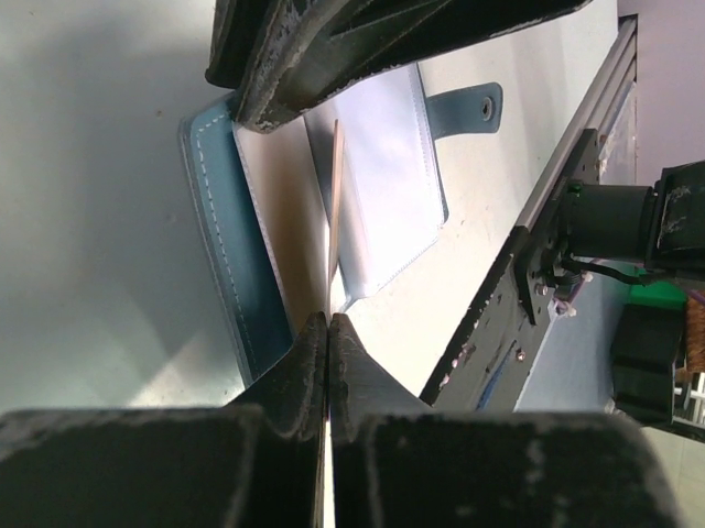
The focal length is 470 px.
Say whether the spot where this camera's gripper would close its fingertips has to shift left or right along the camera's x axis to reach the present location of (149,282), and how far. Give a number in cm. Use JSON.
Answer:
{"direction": "left", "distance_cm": 5.1}

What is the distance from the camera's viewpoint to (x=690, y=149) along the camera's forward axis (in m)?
0.638

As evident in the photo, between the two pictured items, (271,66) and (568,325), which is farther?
(568,325)

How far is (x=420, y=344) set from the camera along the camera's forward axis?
0.871 feet

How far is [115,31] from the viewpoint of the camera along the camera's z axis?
118 millimetres

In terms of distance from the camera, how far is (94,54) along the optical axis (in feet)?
0.376

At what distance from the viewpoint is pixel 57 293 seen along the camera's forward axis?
11.5 cm

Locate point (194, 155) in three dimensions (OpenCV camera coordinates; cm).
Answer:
(-3.6, -2.5, 10.6)

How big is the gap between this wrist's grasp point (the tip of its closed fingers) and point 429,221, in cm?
9.5

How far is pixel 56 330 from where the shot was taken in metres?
0.116

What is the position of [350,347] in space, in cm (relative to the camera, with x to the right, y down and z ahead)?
(-0.1, 1.9, 11.0)

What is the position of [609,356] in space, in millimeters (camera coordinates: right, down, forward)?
(375, 136, 703)

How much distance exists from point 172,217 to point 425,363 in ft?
0.592

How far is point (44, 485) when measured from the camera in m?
0.030

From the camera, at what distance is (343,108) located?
16.8 cm

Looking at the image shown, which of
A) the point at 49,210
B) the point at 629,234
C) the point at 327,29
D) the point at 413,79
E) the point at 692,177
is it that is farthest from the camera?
the point at 629,234

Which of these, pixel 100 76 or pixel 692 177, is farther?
pixel 692 177

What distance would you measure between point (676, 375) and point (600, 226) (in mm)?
455

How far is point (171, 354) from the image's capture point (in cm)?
14.3

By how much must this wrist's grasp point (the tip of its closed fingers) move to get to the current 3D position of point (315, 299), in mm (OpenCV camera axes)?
(-4, -7, -3)

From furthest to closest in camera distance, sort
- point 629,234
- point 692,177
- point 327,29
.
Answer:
point 629,234
point 692,177
point 327,29

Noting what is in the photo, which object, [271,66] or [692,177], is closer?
[271,66]

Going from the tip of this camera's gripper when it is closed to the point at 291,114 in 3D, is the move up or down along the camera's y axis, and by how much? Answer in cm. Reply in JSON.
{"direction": "up", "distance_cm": 5.3}

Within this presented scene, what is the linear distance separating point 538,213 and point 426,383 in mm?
185

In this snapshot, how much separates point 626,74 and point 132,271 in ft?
2.022

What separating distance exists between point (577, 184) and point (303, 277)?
13.41 inches

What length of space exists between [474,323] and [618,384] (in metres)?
0.555
